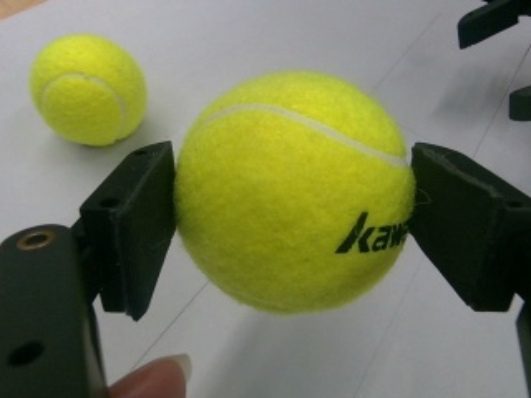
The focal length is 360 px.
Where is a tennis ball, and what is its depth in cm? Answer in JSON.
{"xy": [294, 191], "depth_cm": 6.7}
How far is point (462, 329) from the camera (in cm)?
19.4
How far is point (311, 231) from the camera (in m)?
0.07
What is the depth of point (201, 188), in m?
0.08
